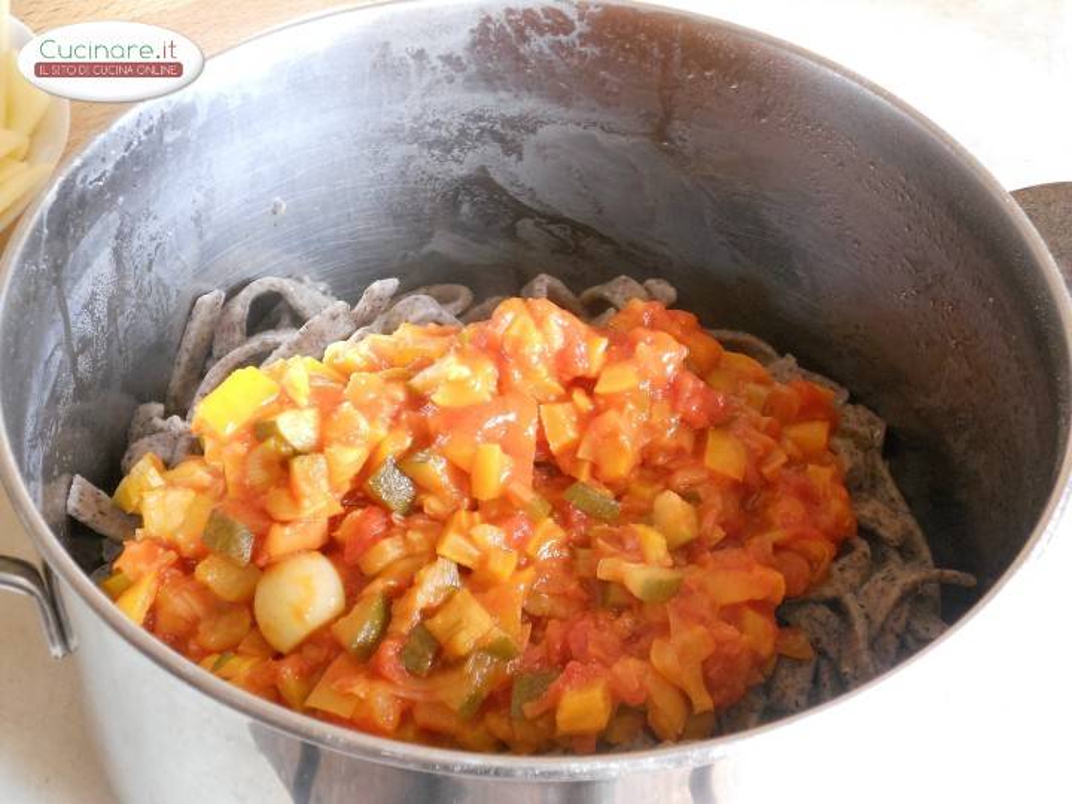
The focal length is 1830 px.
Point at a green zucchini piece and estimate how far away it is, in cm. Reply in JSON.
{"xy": [364, 626], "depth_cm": 40.3}
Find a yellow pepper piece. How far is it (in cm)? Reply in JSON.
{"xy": [234, 402], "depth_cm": 44.2}
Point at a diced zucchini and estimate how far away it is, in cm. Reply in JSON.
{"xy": [425, 593], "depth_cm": 40.8}
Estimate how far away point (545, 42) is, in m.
0.47
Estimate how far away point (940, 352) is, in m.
0.45
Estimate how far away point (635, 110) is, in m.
0.48
